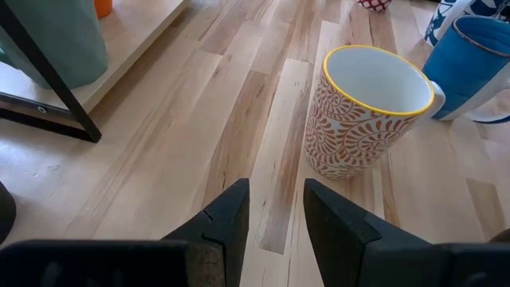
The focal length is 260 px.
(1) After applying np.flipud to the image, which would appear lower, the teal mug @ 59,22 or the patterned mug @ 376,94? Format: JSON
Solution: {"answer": "the teal mug"}
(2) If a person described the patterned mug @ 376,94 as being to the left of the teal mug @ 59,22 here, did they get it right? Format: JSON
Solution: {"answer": "no"}
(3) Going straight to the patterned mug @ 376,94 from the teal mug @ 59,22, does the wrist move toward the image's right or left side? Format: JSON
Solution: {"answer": "right"}
